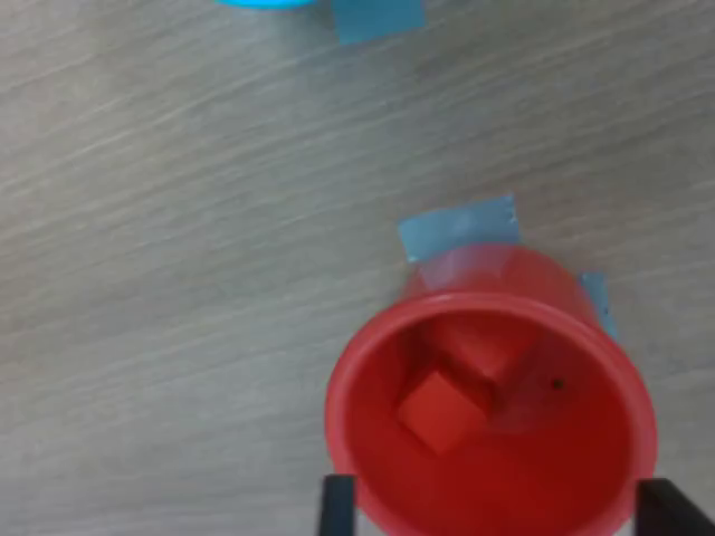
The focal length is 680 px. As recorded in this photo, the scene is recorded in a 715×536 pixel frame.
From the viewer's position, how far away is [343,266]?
273mm

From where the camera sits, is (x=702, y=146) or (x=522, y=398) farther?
(x=522, y=398)

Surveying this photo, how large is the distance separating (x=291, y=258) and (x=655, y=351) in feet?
0.47

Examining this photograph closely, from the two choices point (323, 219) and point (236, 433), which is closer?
point (323, 219)

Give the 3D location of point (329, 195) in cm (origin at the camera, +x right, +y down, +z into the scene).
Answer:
(-1.1, -2.9, 26.4)

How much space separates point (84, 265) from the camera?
0.30 meters

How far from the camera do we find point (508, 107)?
0.24m

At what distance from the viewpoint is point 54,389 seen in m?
0.33

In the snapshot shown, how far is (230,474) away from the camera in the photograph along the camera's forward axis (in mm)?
322

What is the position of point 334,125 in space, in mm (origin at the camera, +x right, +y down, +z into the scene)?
(-8, -54, 255)

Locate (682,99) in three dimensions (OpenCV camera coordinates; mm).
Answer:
(107, -56, 226)

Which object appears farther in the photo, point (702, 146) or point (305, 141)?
point (305, 141)

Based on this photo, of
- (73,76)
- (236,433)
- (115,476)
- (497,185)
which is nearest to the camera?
(497,185)

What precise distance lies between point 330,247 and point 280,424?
3.50 inches

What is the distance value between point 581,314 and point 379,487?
85 millimetres

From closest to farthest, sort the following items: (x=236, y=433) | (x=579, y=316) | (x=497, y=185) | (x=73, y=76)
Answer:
(x=579, y=316)
(x=497, y=185)
(x=73, y=76)
(x=236, y=433)

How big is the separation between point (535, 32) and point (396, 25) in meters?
0.05

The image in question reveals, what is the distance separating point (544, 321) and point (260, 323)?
141mm

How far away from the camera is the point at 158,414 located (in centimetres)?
32.0

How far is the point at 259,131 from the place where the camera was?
0.860 feet

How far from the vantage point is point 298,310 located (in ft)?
0.93

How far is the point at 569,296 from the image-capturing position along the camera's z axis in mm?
215

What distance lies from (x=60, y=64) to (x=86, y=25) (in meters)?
0.02
